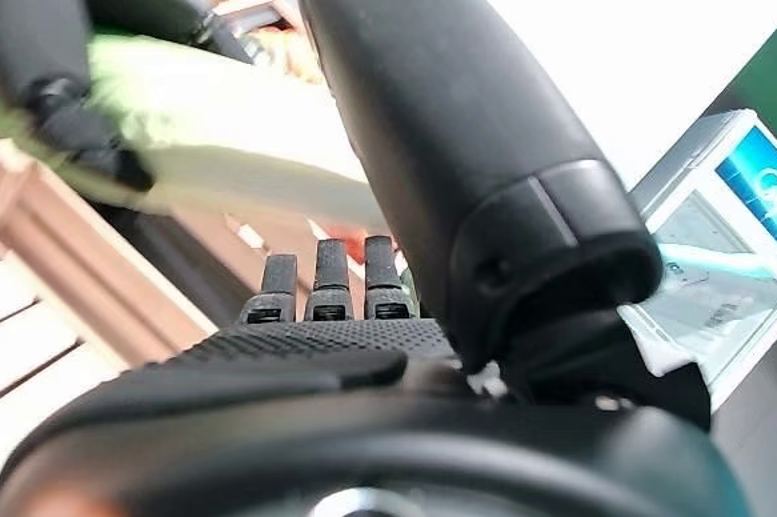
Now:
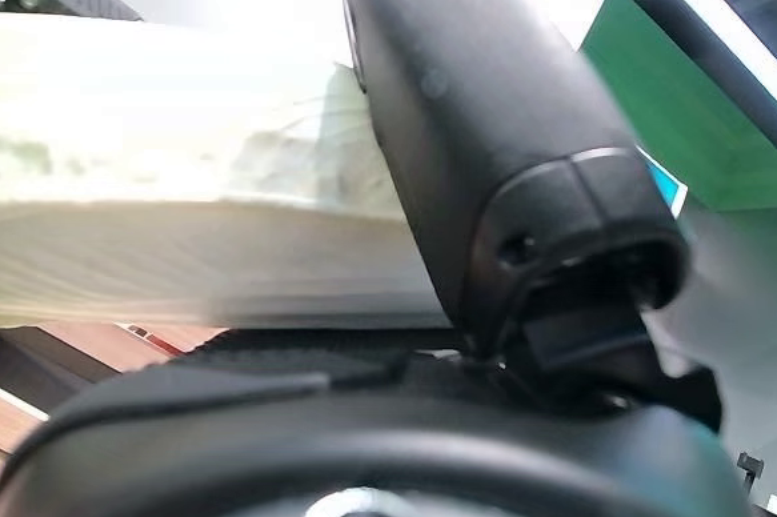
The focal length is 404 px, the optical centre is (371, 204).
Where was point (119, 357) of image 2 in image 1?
[243, 267]
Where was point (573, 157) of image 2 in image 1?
moved
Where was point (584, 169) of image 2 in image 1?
moved
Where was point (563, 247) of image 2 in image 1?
on the gripper
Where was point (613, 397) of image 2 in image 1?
on the gripper
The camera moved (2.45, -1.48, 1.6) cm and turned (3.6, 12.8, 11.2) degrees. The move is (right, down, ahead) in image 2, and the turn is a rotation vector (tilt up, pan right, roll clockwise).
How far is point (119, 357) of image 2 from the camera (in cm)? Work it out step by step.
Same point in image 1: (243, 267)
Lens distortion: small
Without the rotation = (243, 267) rotated by (-3.6, -12.8, -11.2) degrees = (152, 337)
Parallax in x = 152 - 119 = 33 px
Pixels from centre = 152 - 371 = -219 px
Depth = (focal length × move right - pixels from centre × move ahead) / parallax = (404 × 2.45 - (-219) × 1.6) / 33 = (989.8 - (-350.4)) / 33 = 1340.2 / 33 = 40.6 cm
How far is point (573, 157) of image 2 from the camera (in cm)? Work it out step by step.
Same point in image 1: it moved, so can't triangulate
Depth by eye ≈ 5.2 cm
